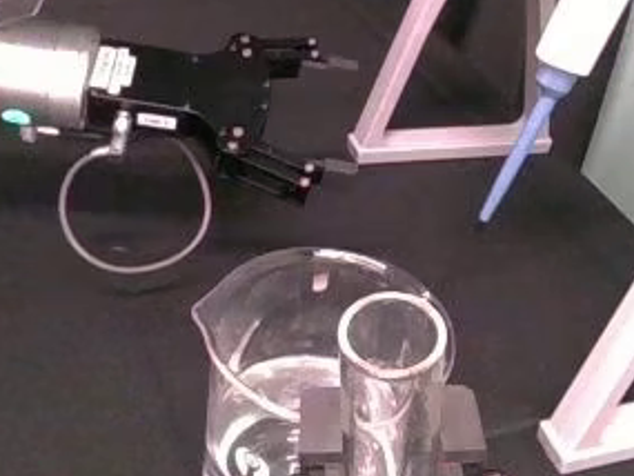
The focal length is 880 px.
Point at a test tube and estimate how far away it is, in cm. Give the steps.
Location: (394, 334)
Opposite edges: (345, 441), (437, 441)
Size in pixels = 437 - 345 = 92 px
Actual size ≈ 1.5 cm
Depth = focal length * actual size / size in pixels = 880 * 1.5 / 92 = 14.3 cm
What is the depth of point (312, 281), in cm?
36.9
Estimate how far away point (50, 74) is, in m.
0.46
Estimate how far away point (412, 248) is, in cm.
58.4
